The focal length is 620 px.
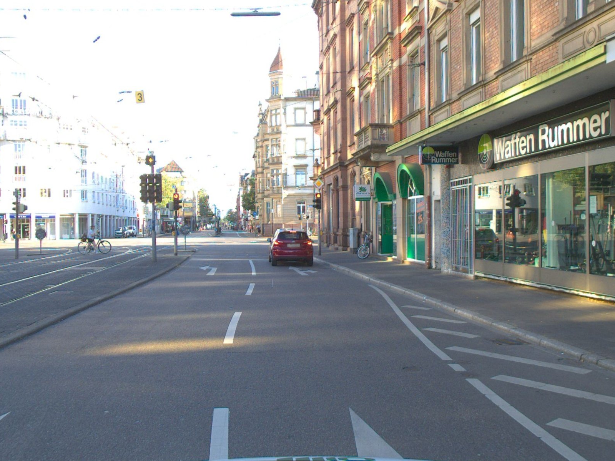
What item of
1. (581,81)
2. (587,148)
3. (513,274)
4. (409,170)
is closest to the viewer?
(581,81)

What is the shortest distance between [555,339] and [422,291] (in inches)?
240

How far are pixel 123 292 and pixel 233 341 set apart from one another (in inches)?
259

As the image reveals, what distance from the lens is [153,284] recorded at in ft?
54.5

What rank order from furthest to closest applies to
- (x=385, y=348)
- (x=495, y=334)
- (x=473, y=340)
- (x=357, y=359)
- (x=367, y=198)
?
(x=367, y=198)
(x=495, y=334)
(x=473, y=340)
(x=385, y=348)
(x=357, y=359)

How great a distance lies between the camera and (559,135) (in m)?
12.2

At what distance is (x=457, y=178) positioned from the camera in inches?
715

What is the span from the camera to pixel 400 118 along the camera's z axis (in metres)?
24.3

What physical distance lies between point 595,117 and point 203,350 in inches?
311

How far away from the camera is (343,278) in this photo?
19.3 metres

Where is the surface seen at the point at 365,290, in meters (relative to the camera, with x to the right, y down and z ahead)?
(1.45, 1.43, 15.55)

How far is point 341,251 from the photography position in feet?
116

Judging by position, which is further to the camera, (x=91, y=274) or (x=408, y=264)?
(x=408, y=264)

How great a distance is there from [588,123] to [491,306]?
361 centimetres

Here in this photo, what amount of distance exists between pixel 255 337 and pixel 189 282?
893 cm

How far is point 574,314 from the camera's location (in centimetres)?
1039

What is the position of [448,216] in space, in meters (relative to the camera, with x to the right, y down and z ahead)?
(4.24, -0.40, 18.77)

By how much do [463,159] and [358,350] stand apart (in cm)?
1102

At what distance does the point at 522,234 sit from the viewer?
18.4 m

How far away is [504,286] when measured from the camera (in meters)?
14.9

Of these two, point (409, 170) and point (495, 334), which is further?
point (409, 170)

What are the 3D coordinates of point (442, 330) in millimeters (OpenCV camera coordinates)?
(2035, 1442, 9438)

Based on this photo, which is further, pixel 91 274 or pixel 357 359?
pixel 91 274
